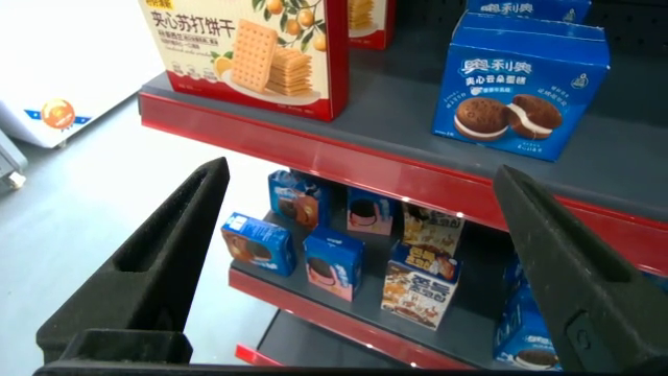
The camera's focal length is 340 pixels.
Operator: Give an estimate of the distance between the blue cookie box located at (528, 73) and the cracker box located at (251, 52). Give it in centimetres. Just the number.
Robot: 24
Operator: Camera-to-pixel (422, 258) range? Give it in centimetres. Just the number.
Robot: 53
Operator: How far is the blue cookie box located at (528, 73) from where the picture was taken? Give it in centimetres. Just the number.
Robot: 27
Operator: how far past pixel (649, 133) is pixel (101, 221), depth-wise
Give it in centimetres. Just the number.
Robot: 104
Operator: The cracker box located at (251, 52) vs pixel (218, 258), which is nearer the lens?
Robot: cracker box located at (251, 52)
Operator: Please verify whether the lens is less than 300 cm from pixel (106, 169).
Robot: Yes
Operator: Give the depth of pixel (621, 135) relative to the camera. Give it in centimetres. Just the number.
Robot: 33
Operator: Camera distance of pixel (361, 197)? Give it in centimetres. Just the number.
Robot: 69
